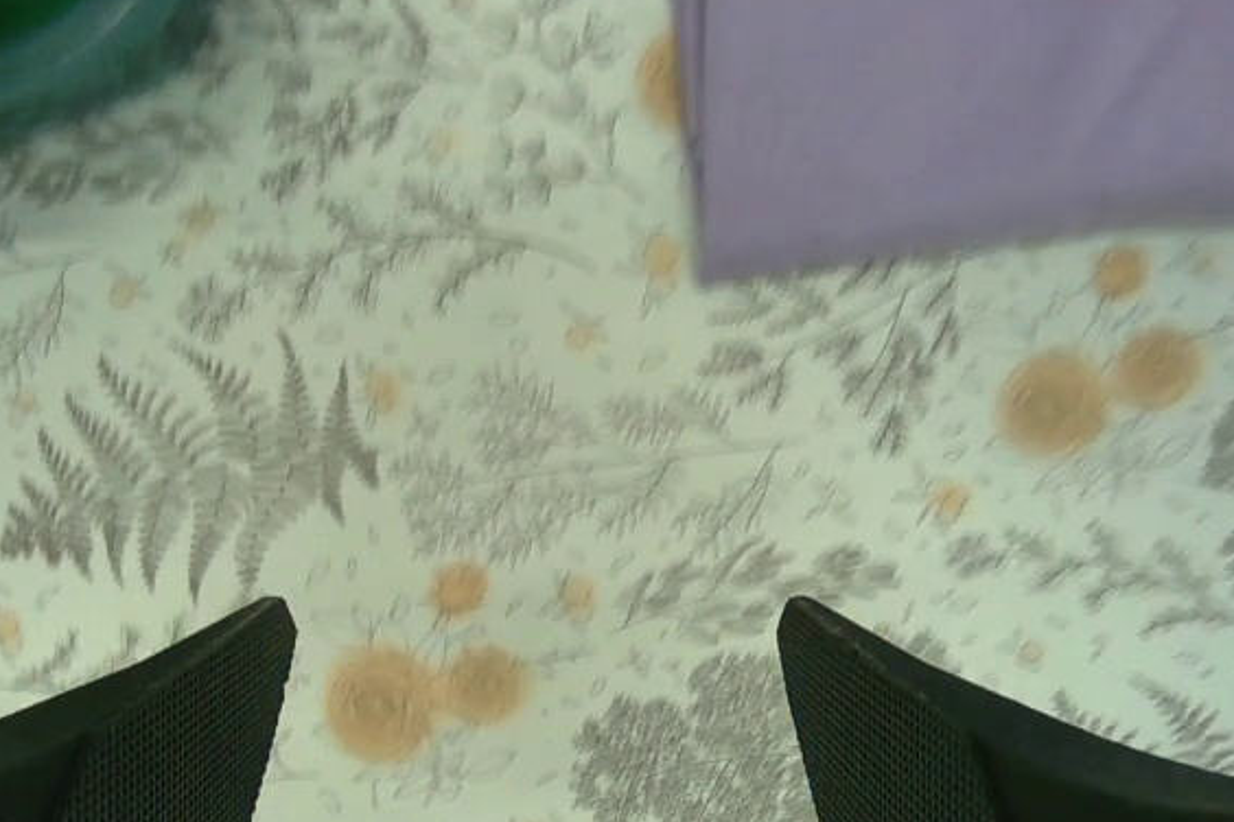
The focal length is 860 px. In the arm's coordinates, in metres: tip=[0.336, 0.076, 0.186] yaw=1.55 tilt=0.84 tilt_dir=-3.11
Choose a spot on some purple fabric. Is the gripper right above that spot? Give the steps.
Purple fabric: at (874, 116)
Going straight down, the gripper lands at: (569, 544)
Gap right in the image ≈ 0.113 m
Gap up in the image ≈ 0.158 m
Image right, in the arm's axes = (cos(yaw), sin(yaw)) = (cos(1.55), sin(1.55)) = (0.021, 1.000)
Image up, in the arm's axes = (-sin(yaw), cos(yaw)) = (-1.000, 0.021)
Move = gap right · image right + gap up · image up = 0.113 · (0.021, 1.000) + 0.158 · (-1.000, 0.021) = (-0.156, 0.116) m
New position = tip + move = (0.336, 0.076) + (-0.156, 0.116) = (0.180, 0.192) m
Length of the move = √((-0.156)² + 0.116²) = 0.194 m
Lined up (within 0.02 m)? 0.194 ≥ 0.02, so no
